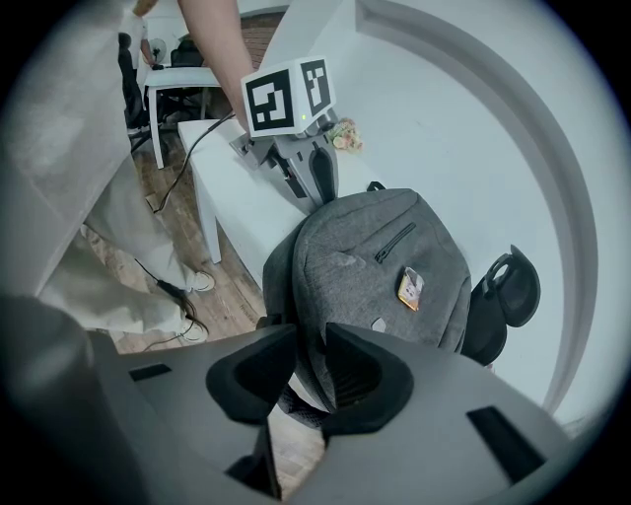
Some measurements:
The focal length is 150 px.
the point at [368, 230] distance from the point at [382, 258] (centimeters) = 4.7
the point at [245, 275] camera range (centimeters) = 83.4
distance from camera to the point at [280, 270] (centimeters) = 13.1
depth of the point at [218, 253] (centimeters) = 73.4
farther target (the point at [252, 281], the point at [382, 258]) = point at [252, 281]
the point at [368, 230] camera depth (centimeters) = 20.9
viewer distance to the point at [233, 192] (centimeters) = 19.4
